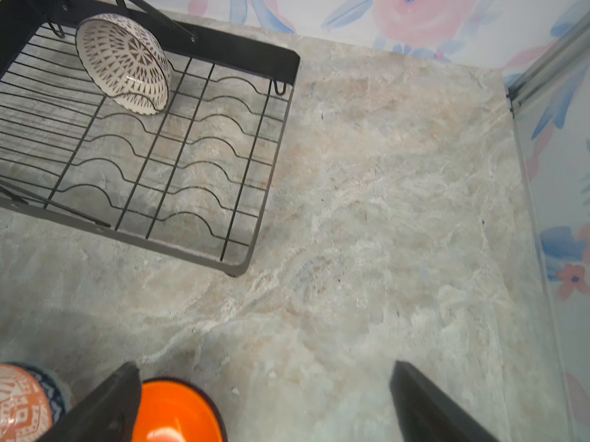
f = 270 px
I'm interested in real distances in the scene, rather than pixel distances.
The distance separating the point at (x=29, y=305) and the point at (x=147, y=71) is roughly 309mm.
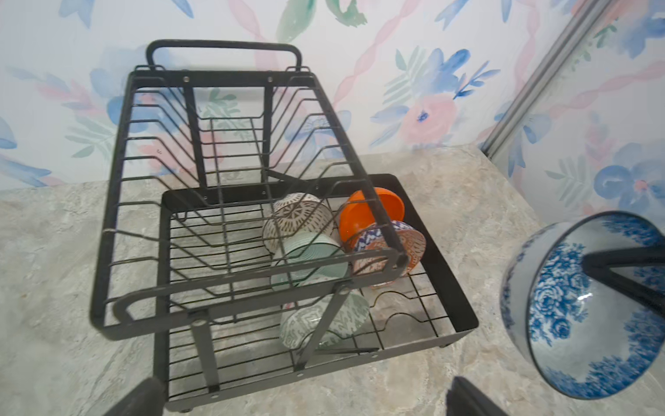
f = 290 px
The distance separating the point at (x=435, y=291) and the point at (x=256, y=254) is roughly 295mm.
